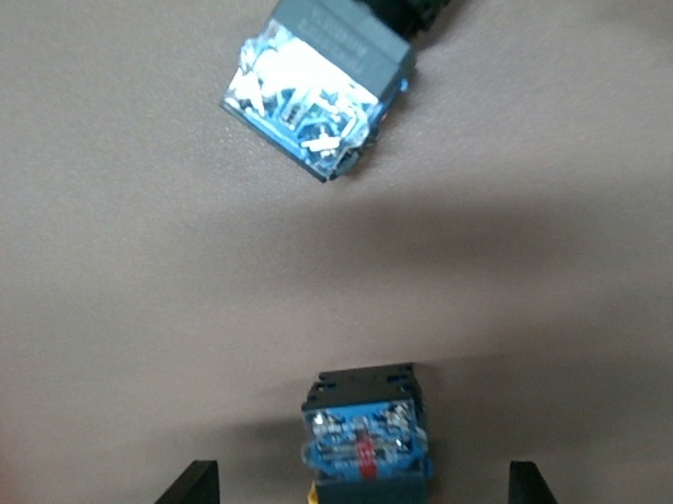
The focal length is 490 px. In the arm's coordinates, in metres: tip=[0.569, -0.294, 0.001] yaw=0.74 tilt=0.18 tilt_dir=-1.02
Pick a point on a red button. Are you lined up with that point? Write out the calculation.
Red button: pixel (367, 465)
Spot straight below the gripper: (365, 472)
Offset right in the image ≈ 0.002 m
Offset up in the image ≈ 0.011 m
Image right, in the arm's axes = (cos(yaw), sin(yaw)) = (cos(0.74), sin(0.74)) = (0.738, 0.674)
Image up, in the arm's axes = (-sin(yaw), cos(yaw)) = (-0.674, 0.738)
Move = offset right · image right + offset up · image up = 0.002 · (0.738, 0.674) + 0.011 · (-0.674, 0.738) = (-0.006, 0.009) m
Goal = tip + move = (0.569, -0.294) + (-0.006, 0.009) = (0.563, -0.285) m
Distance to move = √((-0.006)² + 0.009²) = 0.011 m
Lined up (within 0.02 m)? 0.011 < 0.02, so yes
